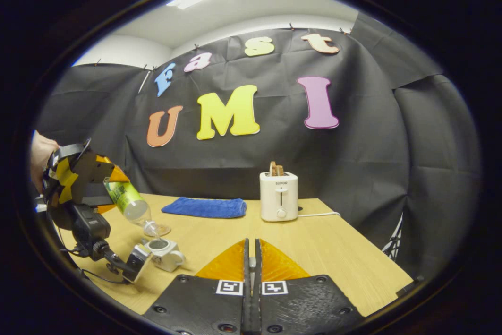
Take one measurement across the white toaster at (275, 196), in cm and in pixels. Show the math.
Physical span ≈ 12.2 cm
Endpoints: (260, 197), (298, 196)
Apparent span = √((298 − 260)² + (197 − 196)²) = 38 px
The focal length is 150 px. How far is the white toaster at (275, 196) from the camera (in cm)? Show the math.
Depth = focal length × physical span / apparent span = 150 × 12.2 / 38 = 48.2 cm
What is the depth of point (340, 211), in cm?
61.5
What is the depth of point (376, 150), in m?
0.509
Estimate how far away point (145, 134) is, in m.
0.862
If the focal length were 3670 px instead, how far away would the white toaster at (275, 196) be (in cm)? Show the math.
Depth = focal length × physical span / apparent span = 3670 × 12.2 / 38 = 1178.3 cm
